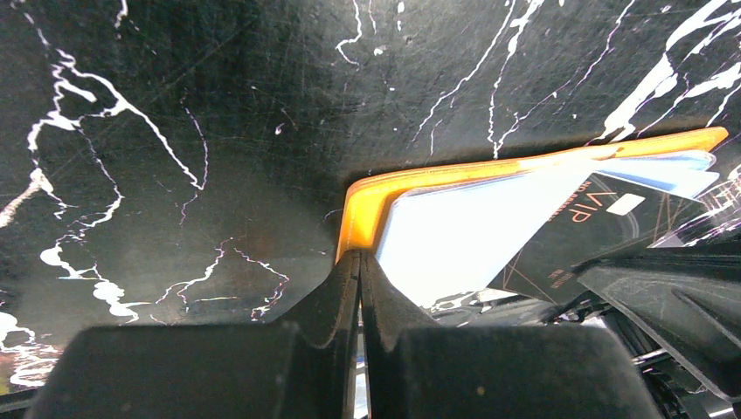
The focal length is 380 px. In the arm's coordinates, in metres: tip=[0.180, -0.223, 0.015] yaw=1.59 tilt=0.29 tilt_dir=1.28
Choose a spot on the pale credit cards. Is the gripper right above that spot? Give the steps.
Pale credit cards: at (454, 231)
Spot straight below the gripper: (355, 251)
Gap right in the image: about 0.036 m
Gap up in the image: about 0.010 m
Image right, in the arm's axes = (cos(yaw), sin(yaw)) = (cos(1.59), sin(1.59)) = (-0.019, 1.000)
Image up, in the arm's axes = (-sin(yaw), cos(yaw)) = (-1.000, -0.019)
Move = gap right * image right + gap up * image up = 0.036 * (-0.019, 1.000) + 0.010 * (-1.000, -0.019) = (-0.011, 0.036) m
Goal = tip + move = (0.180, -0.223) + (-0.011, 0.036) = (0.169, -0.187) m
Distance to move = sqrt((-0.011)^2 + 0.036^2) = 0.038 m
Lined up (within 0.02 m)? 0.038 >= 0.02, so no
